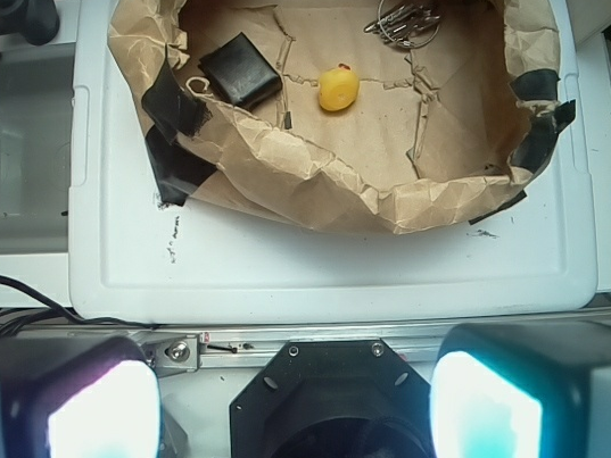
Input: The spot at (398, 297) is how far from the camera in centimeters? Number only.
Output: 28
Input: What's the range from the camera to the white lid at pixel (336, 266) in centimeters? Number only.
Output: 29
Input: Which of the two, the yellow duck at pixel (338, 88) or the paper basin at pixel (312, 174), is further from the camera?
Output: yellow duck
Input: Depth reading at the spot at (426, 365) in centimeters? Number only.
Output: 28
Input: Estimate the distance from the camera to the spot at (332, 46). In centimeters, please. Number only.
Output: 30
Input: Depth of the spot at (391, 305) from the viewer in centimeters? Number only.
Output: 28
